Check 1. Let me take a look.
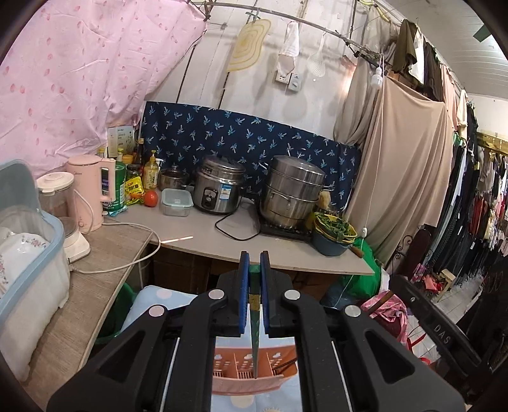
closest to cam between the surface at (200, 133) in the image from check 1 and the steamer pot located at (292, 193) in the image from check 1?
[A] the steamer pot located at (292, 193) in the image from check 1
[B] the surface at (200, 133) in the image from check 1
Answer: [A] the steamer pot located at (292, 193) in the image from check 1
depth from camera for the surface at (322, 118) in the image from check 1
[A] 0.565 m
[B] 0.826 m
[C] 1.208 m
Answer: [C] 1.208 m
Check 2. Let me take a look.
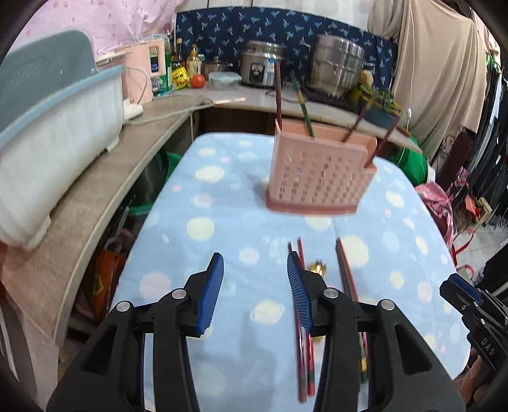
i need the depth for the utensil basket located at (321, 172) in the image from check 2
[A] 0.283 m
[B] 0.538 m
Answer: [A] 0.283 m
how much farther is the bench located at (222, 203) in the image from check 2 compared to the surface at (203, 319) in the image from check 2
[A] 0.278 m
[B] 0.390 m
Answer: [A] 0.278 m
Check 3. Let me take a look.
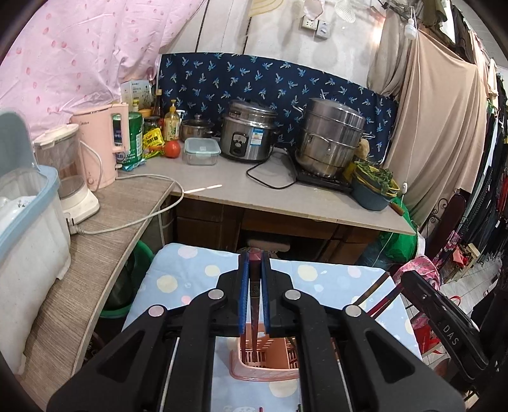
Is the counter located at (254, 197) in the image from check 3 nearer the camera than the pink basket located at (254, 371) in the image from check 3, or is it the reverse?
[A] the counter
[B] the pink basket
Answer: [B] the pink basket
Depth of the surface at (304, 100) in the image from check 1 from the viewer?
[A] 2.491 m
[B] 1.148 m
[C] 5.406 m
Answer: [B] 1.148 m
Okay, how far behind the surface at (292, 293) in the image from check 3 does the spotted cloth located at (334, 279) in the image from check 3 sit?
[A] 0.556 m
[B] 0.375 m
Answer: [B] 0.375 m
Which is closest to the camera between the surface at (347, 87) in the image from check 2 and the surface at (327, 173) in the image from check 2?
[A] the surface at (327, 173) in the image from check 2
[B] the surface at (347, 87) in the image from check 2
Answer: [A] the surface at (327, 173) in the image from check 2
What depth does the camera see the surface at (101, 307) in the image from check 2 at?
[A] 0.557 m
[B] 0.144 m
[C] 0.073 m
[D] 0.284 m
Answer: [D] 0.284 m
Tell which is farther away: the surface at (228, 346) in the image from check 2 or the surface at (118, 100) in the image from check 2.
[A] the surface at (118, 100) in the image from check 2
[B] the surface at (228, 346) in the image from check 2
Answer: [A] the surface at (118, 100) in the image from check 2
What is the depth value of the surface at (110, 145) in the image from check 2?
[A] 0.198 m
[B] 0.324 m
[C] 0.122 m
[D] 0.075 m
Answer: [B] 0.324 m
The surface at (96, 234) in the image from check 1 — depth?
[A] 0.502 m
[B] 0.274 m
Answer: [A] 0.502 m
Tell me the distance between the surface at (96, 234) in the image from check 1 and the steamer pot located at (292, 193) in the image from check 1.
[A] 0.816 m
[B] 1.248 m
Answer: [A] 0.816 m
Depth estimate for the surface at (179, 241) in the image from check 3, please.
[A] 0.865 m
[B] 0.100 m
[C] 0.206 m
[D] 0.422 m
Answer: [A] 0.865 m
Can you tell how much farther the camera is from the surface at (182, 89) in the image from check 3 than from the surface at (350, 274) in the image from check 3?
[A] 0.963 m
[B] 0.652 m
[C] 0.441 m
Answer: [C] 0.441 m
